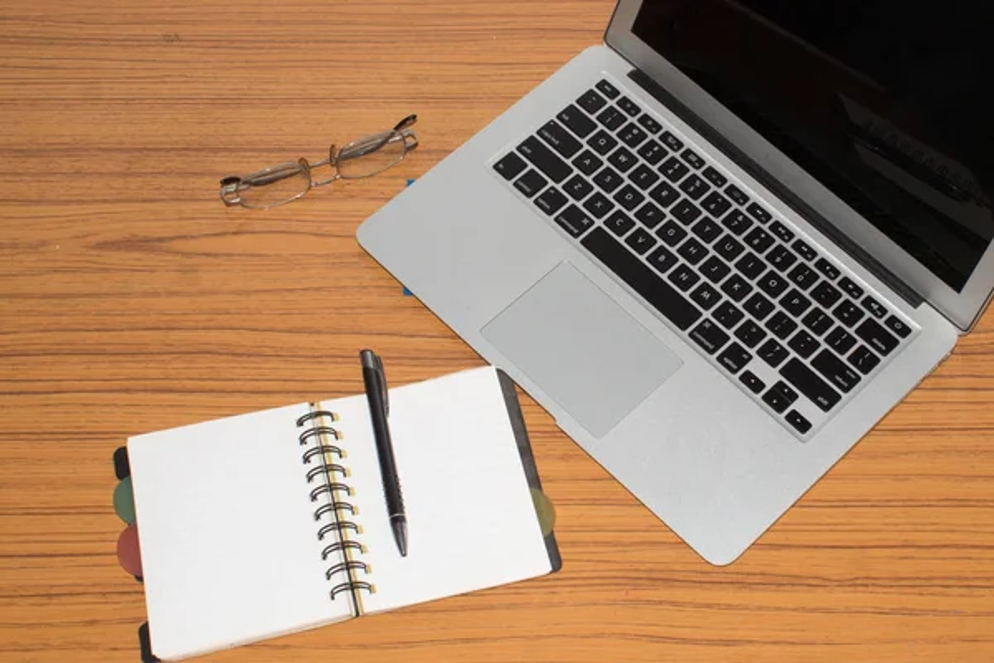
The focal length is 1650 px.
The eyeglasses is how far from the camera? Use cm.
approximately 115.1 cm
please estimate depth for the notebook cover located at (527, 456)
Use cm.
approximately 106.7 cm
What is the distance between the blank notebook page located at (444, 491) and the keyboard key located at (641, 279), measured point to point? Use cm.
approximately 19.5 cm
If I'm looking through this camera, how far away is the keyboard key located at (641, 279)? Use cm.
approximately 110.3 cm
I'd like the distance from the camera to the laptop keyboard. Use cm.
approximately 110.5 cm
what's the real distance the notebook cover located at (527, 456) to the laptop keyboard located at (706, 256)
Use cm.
approximately 18.2 cm
